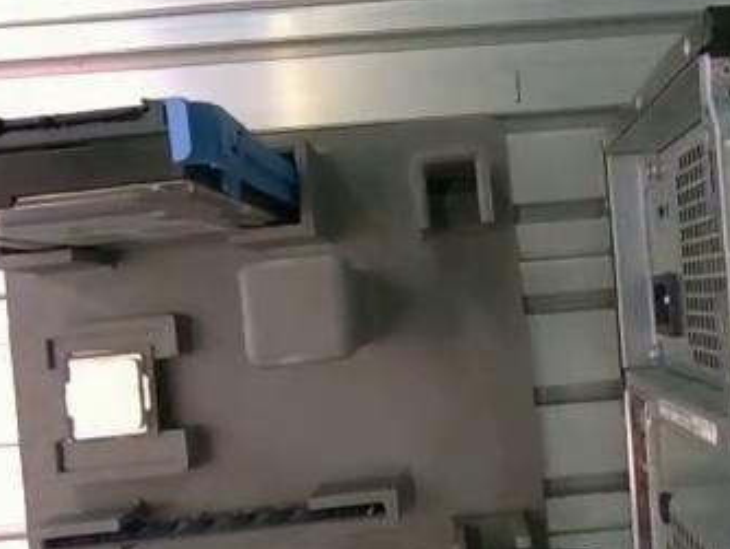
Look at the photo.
depth at pixel (88, 38) ... 39.9 cm
d(pixel (403, 189), pixel (722, 298)) ... 18.8 cm
pixel (403, 189) depth ... 37.2 cm
sensor-to-pixel (606, 235) distance ... 36.8 cm
camera proximity pixel (696, 29) vs pixel (280, 252) ... pixel (696, 29)
camera-to-pixel (73, 407) distance ... 37.4 cm
pixel (722, 298) depth (from camera) ... 20.2 cm
